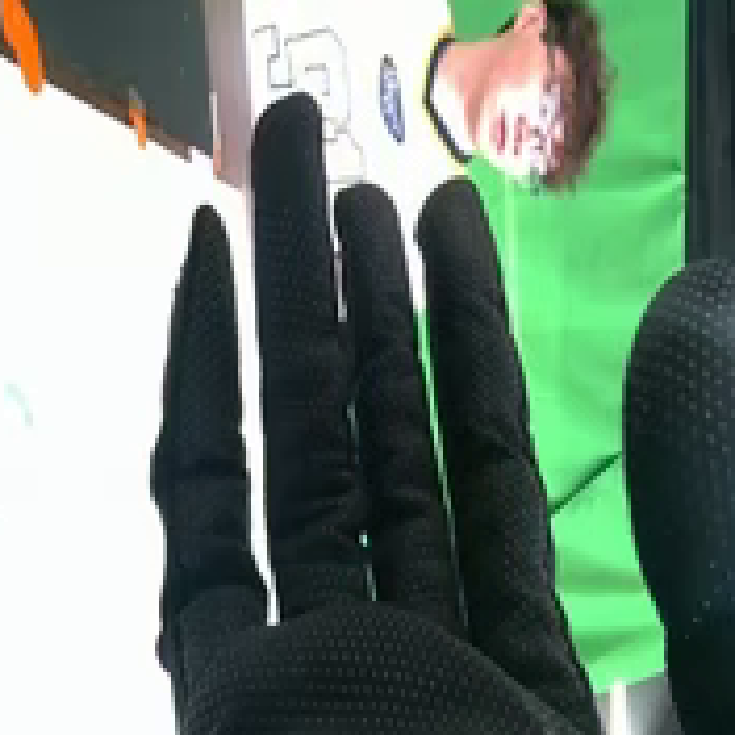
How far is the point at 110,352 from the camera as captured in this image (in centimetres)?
22.5

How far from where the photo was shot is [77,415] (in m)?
0.198

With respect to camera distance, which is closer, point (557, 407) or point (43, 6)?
point (43, 6)

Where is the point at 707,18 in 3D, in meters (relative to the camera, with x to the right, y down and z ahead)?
(1.898, -1.093, 2.610)

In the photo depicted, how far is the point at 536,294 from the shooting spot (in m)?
1.401

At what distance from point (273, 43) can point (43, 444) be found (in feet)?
2.889

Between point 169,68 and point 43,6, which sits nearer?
point 43,6

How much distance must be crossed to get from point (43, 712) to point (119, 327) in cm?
10.4

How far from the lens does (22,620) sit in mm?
163

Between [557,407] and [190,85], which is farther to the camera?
[557,407]

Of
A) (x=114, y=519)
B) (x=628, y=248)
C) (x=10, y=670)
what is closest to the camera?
(x=10, y=670)

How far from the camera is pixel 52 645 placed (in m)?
0.175

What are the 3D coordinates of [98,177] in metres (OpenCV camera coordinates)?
(-0.127, -0.050, 0.225)

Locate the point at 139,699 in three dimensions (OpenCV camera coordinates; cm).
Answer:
(-11.1, 9.1, 22.8)

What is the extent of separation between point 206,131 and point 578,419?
1.323 metres

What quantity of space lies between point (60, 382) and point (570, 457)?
1.460 meters

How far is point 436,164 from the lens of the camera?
1.008 meters

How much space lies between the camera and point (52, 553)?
0.178 meters

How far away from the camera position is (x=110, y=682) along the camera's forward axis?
20.7cm

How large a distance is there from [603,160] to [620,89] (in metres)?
0.138

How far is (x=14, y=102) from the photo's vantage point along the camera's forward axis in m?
0.177

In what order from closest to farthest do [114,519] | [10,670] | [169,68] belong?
[10,670]
[114,519]
[169,68]

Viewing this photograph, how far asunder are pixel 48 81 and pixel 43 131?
1.3cm
